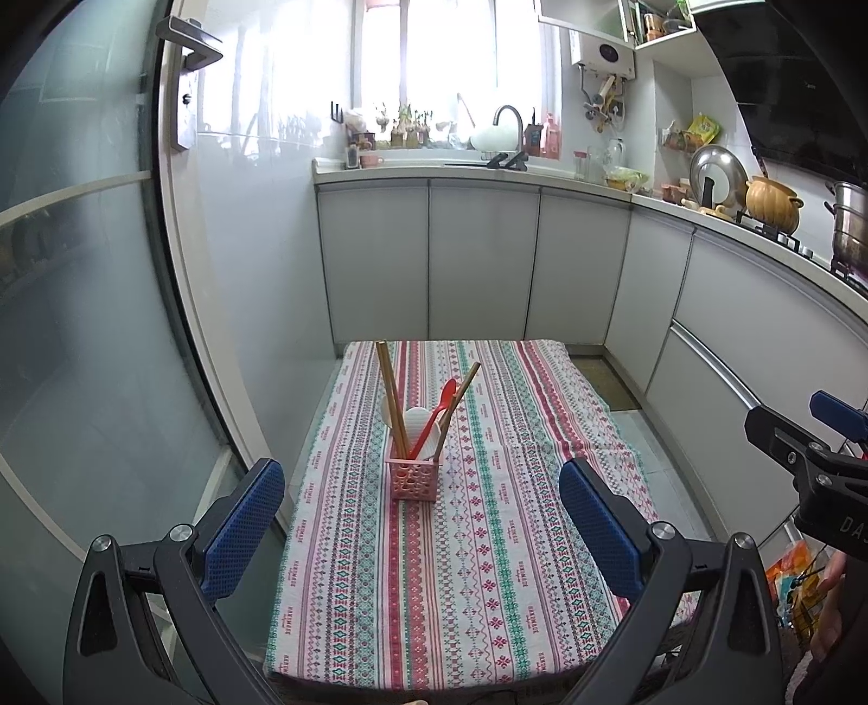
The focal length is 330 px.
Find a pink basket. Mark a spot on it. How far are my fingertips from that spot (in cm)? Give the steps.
Where the fingertips would meet: at (423, 453), depth: about 13.1 cm
Pink basket: at (411, 478), depth: about 46.2 cm
Forward = object depth - fingertip depth = 46.2 - 13.1 = 33.1 cm
Right of the fingertips: about -1.8 cm
Down from the fingertips: about 12.7 cm
Total distance = sqrt(forward^2 + right^2 + down^2) = sqrt(33.1^2 + (-1.8)^2 + 12.7^2) = 35.5 cm
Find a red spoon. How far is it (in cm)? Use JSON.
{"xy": [450, 388], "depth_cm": 48.8}
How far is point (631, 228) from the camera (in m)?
1.070
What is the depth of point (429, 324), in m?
1.341
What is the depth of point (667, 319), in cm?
91.7
